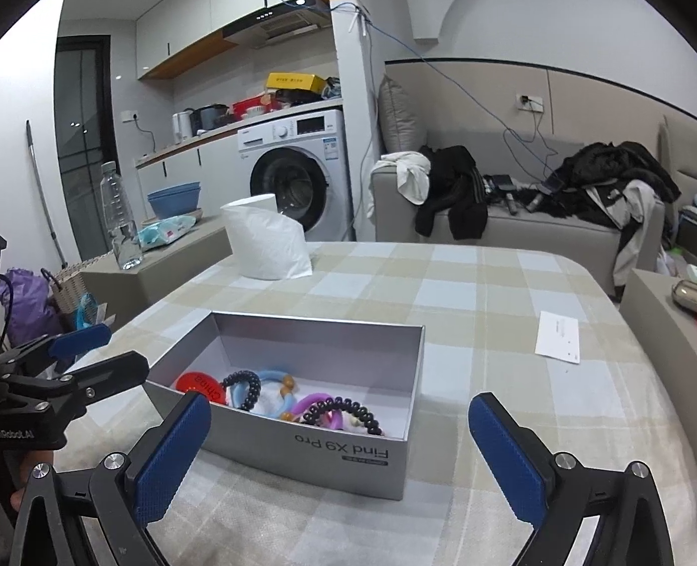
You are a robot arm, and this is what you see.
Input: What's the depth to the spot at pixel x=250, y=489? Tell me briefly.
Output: 0.160 metres or so.
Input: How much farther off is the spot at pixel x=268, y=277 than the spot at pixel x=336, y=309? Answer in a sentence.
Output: The spot at pixel x=268, y=277 is farther by 0.105 metres.
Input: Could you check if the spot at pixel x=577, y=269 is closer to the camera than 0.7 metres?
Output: yes
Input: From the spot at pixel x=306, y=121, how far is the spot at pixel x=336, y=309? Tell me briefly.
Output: Estimated: 1.308 metres.
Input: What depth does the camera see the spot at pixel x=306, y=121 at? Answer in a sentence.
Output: I'd say 1.362 metres.
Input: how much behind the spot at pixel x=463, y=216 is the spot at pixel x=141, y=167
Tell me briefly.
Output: Roughly 0.803 metres farther from the camera.
